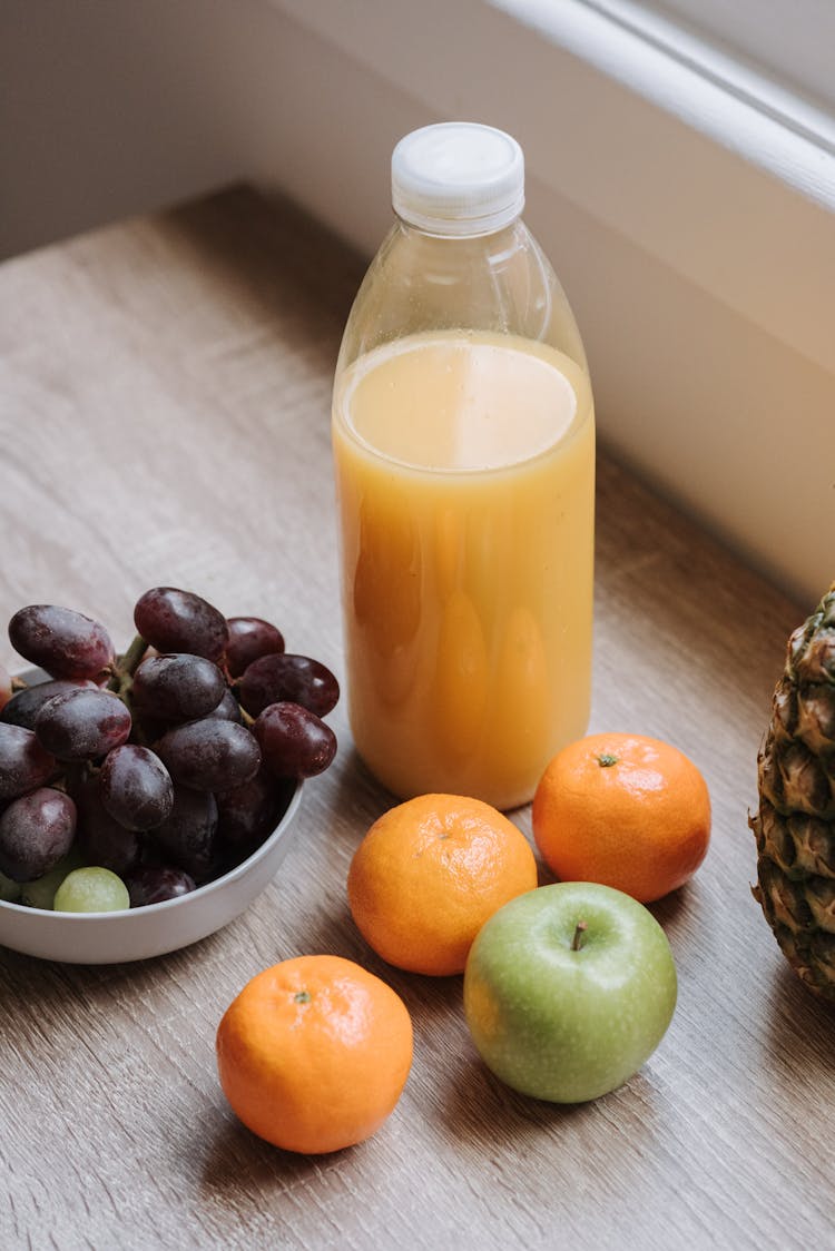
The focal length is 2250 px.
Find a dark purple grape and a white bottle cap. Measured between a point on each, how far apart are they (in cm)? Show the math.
Dark purple grape: pixel (60, 641), depth ≈ 75.1 cm
White bottle cap: pixel (459, 178), depth ≈ 69.8 cm
Gap across the image ≈ 19.5 cm
Depth gap = 75.1 - 69.8 = 5.3 cm
Total distance = √(gap across the image² + depth gap²) = √(19.5² + 5.3²) = 20.2 cm
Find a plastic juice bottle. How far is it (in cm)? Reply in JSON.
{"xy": [463, 483], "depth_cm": 73.7}
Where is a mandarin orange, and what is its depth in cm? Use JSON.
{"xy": [314, 1053], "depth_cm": 68.0}
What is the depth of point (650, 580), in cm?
91.9
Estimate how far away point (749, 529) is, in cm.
93.0
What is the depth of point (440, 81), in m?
0.973
